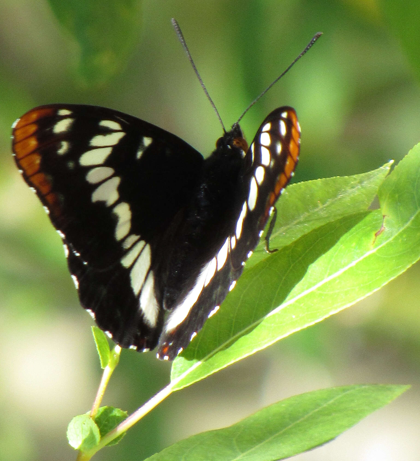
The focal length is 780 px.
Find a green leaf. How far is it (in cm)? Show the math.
Location: (319, 205)
Endpoints: (246, 265), (392, 162)
Size in pixels = sqrt((392 - 246)^2 + (265 - 162)^2) = 179 px
Actual size: about 1.6 cm
Distance = focal length * actual size / size in pixels = 780 * 1.6 / 179 = 7.0 cm
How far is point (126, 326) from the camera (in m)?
0.076
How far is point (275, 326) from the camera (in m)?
0.065
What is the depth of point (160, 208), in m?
0.088
